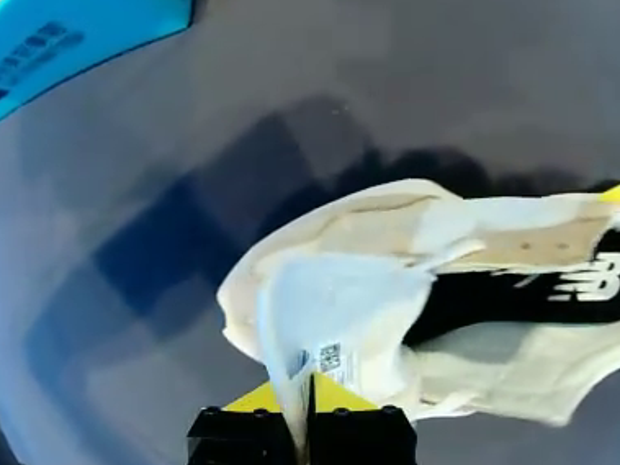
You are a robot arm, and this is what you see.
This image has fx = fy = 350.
Seen from the camera, the insole at pixel (535, 302) lies at a depth of 17 cm.
The z-distance from the camera to the point at (401, 107) is 21 cm.
Straight-line distance, the point at (321, 118) to the insole at pixel (535, 302): 18 cm.
From where the picture was taken, the point at (184, 441) is about 28 cm away.
The camera's distance to the point at (316, 28) comes out to 22 cm.
